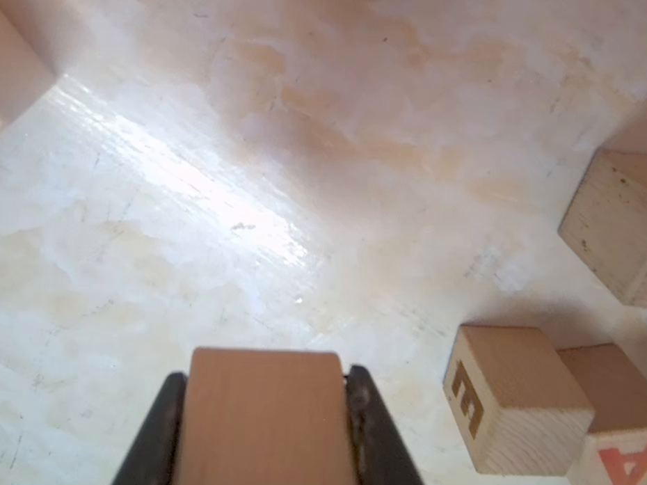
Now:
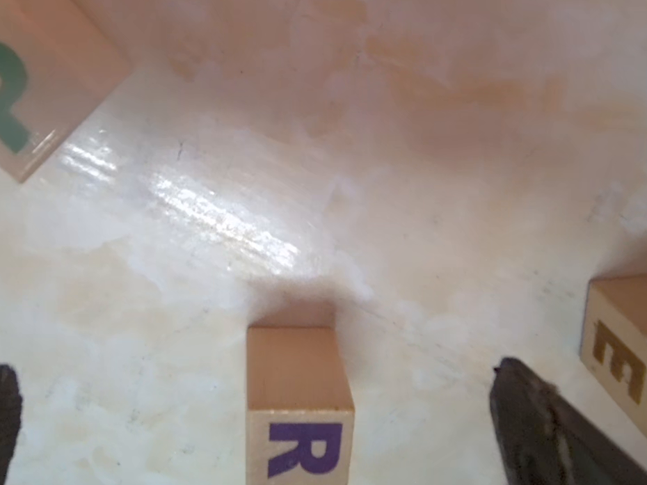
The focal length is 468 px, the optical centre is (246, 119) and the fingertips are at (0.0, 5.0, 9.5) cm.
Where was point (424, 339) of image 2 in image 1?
[307, 352]
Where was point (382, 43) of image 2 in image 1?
[297, 94]
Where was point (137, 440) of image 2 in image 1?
[40, 399]
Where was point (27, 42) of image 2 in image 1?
out of view
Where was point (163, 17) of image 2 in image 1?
[90, 36]
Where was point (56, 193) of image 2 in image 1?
out of view
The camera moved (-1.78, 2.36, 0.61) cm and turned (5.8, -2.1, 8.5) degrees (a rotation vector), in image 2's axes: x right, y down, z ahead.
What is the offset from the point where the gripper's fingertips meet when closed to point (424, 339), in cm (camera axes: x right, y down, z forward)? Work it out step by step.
Match in image 1: (307, 352)
Lens distortion: small
With the camera's turn undone = (307, 352) rotated by (-5.8, 2.1, -8.5) degrees = (368, 402)
Parallax in y = 402 - 339 = 63 px
Pixels from centre = 402 - 119 = 283 px
Depth = (focal length * move down - pixels from centre * move ahead) / parallax = (468 * 2.36 - 283 * 0.61) / 63 = (1104.48 - 172.63) / 63 = 931.85 / 63 = 14.8 cm
Right of the camera: about 5.6 cm
Down from the camera: about 6.5 cm
Offset = (right, down, depth) - fingertips = (5.6, 6.5, 14.8) - (0.0, 5.0, 9.5) = (5.6, 1.5, 5.3) cm
Between the fingers? no
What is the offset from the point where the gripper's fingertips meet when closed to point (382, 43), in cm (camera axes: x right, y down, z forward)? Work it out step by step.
Match in image 1: (297, 94)
Lens distortion: small
With the camera's turn undone = (297, 94) rotated by (-5.8, 2.1, -8.5) degrees = (314, 133)
Parallax in y = 133 - 43 = 90 px
Pixels from centre = 133 - 119 = 14 px
Depth = (focal length * move down - pixels from centre * move ahead) / parallax = (468 * 2.36 - 14 * 0.61) / 90 = (1104.48 - 8.54) / 90 = 1095.94 / 90 = 12.2 cm
Right of the camera: about 3.5 cm
Down from the camera: about -1.8 cm
Offset = (right, down, depth) - fingertips = (3.5, -1.8, 12.2) - (0.0, 5.0, 9.5) = (3.5, -6.8, 2.7) cm
Between the fingers? no
